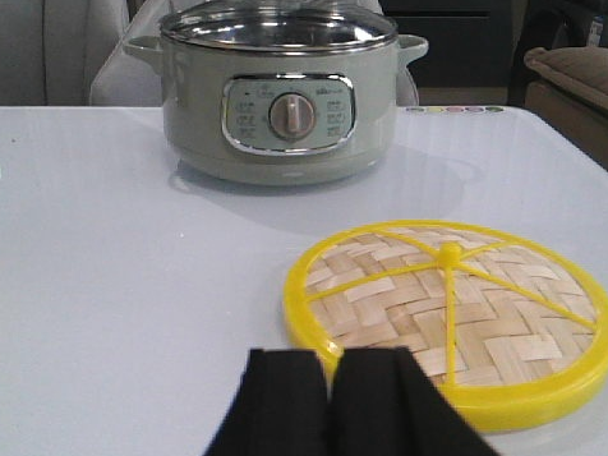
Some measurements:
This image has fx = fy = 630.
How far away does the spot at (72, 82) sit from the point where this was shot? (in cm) Its depth is about 140.6 cm.
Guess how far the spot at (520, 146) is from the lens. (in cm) The camera is 74.4 cm from the spot at (520, 146).
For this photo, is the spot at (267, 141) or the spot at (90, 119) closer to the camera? The spot at (267, 141) is closer to the camera.
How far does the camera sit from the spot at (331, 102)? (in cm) It's about 55.9 cm away.
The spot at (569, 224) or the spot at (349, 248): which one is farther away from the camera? The spot at (569, 224) is further away.
